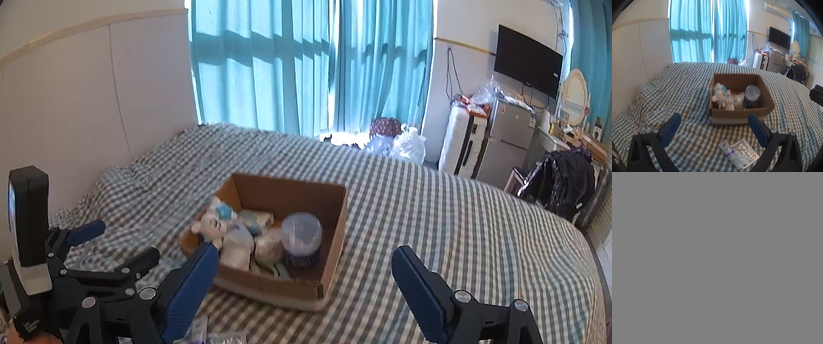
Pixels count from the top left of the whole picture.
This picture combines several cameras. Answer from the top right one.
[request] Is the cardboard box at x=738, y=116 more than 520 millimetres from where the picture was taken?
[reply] no
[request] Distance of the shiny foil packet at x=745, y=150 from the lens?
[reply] ~193 millimetres
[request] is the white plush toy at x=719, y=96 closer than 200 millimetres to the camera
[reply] no
